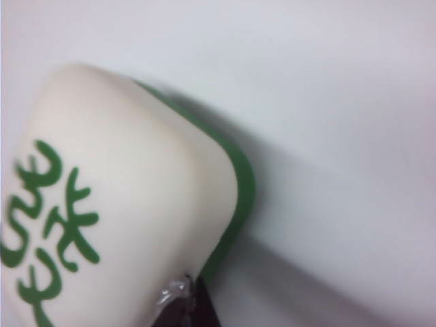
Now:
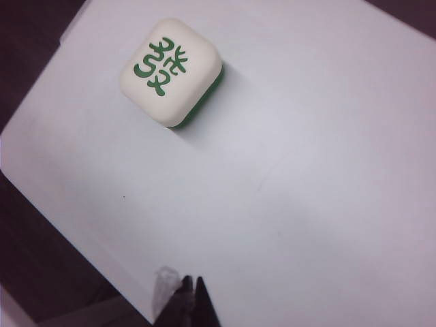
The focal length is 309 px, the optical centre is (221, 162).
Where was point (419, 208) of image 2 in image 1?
out of view
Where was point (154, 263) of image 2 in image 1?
out of view
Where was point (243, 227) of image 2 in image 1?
out of view
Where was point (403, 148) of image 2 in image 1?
out of view
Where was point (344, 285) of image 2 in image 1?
out of view
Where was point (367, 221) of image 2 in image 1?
out of view
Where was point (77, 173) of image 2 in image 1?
out of view
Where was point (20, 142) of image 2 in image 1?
out of view
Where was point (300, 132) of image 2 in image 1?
out of view
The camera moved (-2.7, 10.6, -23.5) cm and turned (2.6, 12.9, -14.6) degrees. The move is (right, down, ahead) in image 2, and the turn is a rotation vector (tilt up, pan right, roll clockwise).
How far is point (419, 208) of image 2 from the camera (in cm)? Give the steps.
Match in image 1: out of view, so can't triangulate
Depth by eye ≈ 31.1 cm
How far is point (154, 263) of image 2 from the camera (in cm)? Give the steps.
Match in image 1: out of view, so can't triangulate
Depth by eye ≈ 36.8 cm
